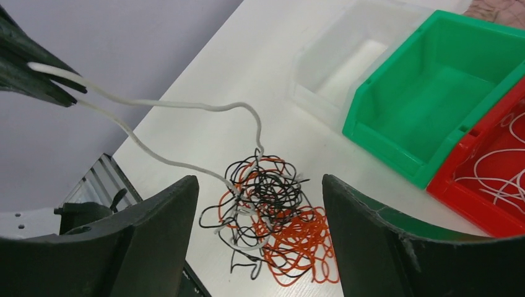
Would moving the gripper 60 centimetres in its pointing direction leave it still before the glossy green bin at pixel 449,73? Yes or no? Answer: No.
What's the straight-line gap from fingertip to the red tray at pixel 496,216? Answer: Approximately 23.7 centimetres.
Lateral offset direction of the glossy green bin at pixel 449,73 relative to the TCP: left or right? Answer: Right.
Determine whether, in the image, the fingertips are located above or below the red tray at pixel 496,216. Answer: Above.
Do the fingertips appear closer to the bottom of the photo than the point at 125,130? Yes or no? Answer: Yes.
